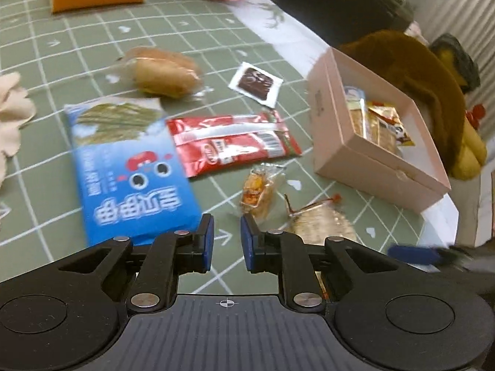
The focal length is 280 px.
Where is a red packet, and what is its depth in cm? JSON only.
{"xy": [232, 144], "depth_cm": 26.7}
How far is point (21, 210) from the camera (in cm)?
16.4
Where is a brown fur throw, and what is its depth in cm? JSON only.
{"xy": [409, 69], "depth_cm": 67.2}
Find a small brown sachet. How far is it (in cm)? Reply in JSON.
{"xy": [256, 83], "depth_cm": 35.6}
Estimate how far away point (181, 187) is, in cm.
21.6
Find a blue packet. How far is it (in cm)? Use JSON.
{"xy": [129, 168], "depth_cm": 20.5}
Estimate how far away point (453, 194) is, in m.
2.036
